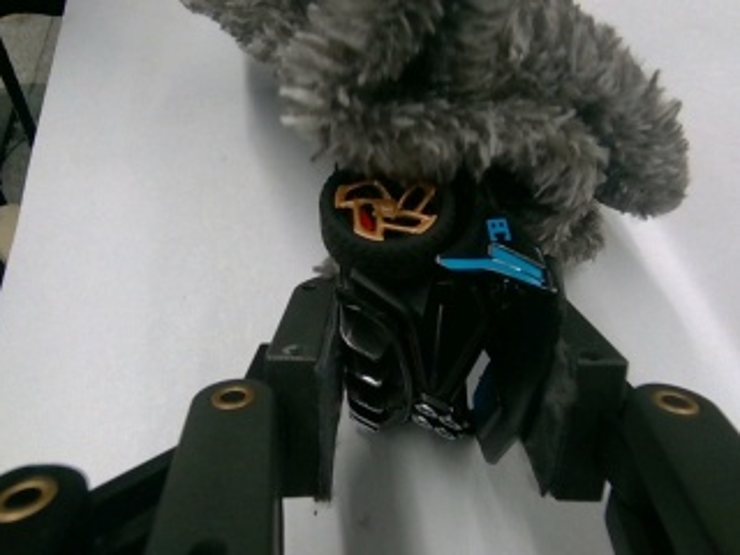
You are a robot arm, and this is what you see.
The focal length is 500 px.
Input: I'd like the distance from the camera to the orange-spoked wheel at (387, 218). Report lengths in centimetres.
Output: Close to 6.9 centimetres.
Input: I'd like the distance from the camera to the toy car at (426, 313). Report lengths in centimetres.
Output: Close to 7.3 centimetres.
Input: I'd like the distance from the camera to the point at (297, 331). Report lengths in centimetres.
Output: Close to 7.2 centimetres.
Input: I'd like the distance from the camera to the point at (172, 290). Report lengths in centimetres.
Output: Close to 14.7 centimetres.
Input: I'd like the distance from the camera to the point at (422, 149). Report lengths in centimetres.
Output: Close to 6.7 centimetres.
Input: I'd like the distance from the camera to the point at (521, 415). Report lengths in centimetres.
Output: Close to 7.3 centimetres.
